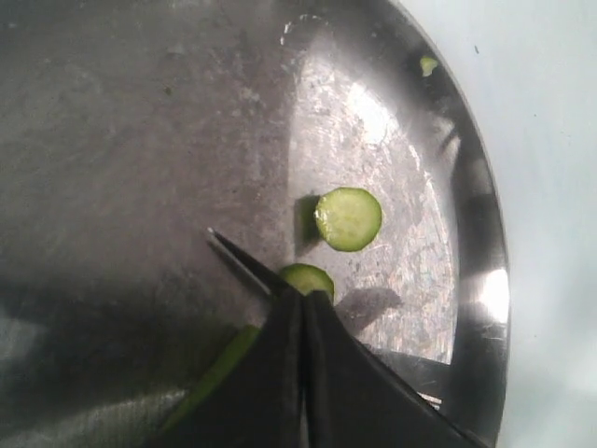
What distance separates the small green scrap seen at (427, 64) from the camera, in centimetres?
That's 20.3 centimetres.
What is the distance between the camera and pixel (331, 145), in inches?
Estimated at 7.0 inches.
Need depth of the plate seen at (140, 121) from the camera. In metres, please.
Looks like 0.128 metres.
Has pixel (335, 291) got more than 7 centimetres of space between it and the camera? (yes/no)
Yes.
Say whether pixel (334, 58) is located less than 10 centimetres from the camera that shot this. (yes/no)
No.
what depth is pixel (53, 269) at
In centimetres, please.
The camera is 11.2 centimetres from pixel (53, 269).
